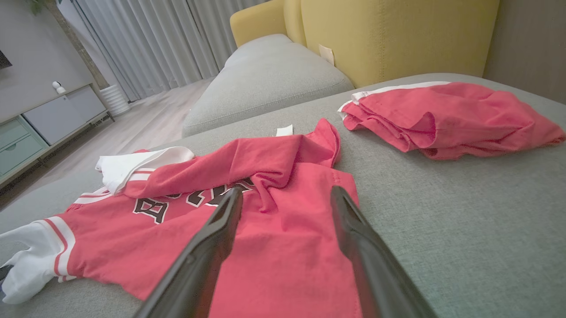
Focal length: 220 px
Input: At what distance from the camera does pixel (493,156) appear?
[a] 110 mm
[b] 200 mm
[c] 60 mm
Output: [b]
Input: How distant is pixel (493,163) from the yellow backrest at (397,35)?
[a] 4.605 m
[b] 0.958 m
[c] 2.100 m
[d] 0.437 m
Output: [d]
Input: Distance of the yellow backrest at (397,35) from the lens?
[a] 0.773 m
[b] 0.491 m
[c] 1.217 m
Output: [b]
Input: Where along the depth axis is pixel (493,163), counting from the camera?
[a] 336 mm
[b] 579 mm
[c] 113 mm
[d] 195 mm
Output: [d]
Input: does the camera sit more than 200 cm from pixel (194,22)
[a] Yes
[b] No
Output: [a]
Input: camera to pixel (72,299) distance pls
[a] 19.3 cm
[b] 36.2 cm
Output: [a]
